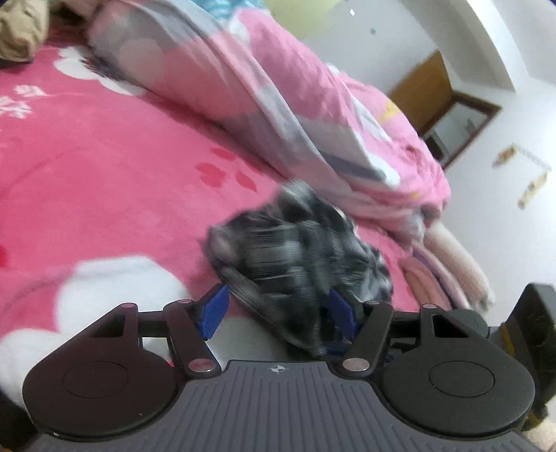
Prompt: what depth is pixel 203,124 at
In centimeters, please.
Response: Maybe 46.9 centimeters.

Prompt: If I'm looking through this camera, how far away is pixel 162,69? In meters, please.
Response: Its depth is about 0.360 meters.

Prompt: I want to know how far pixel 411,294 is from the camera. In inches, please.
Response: Its depth is about 26.4 inches.

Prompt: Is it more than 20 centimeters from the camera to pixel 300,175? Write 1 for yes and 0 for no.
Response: 1

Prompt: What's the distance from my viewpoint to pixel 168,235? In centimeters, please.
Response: It's roughly 22.0 centimeters from the lens.

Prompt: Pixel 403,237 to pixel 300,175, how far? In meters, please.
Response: Best guess: 0.620 meters.

